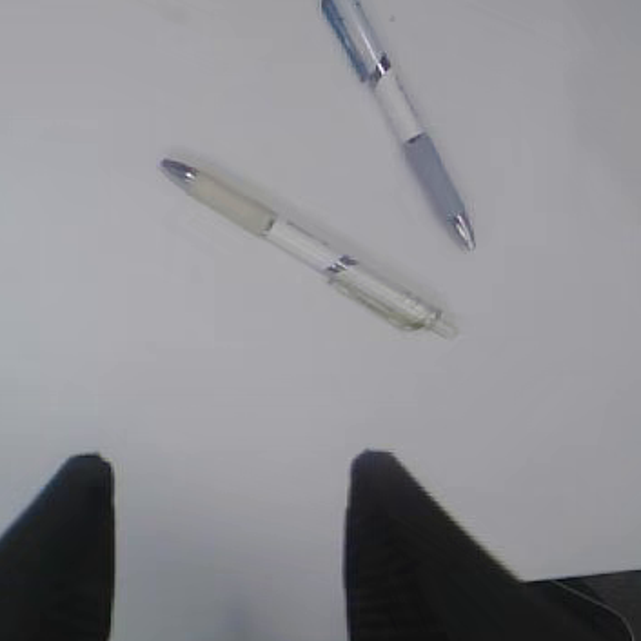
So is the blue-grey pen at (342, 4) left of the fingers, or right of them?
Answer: The blue-grey pen at (342, 4)? right.
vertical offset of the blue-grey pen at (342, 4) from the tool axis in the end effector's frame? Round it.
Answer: That's 5 centimetres up, gripper frame.
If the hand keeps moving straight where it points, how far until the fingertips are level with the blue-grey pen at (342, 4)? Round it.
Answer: I'd say 32 centimetres.
